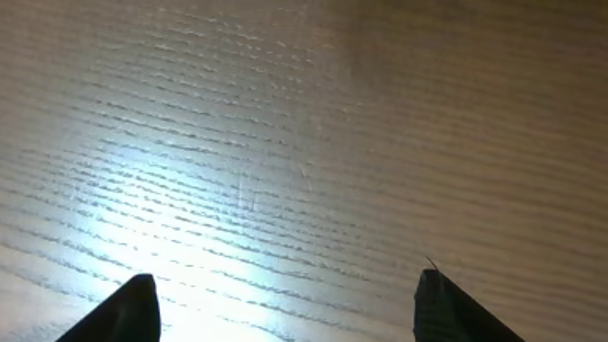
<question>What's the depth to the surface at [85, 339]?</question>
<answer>The depth is 7.0 cm.</answer>
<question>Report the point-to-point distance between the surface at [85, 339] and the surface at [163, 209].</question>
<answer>14.3 cm or so.</answer>
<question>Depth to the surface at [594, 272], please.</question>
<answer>About 21.7 cm.</answer>
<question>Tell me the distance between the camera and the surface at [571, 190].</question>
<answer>20.8 cm.</answer>
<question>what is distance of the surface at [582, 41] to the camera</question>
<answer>That's 19.2 cm.</answer>
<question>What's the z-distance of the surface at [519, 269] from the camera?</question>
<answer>21.7 cm.</answer>
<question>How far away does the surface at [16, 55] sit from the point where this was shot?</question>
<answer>Its depth is about 19.2 cm.</answer>
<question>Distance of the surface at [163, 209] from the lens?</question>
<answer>21.0 cm, roughly.</answer>
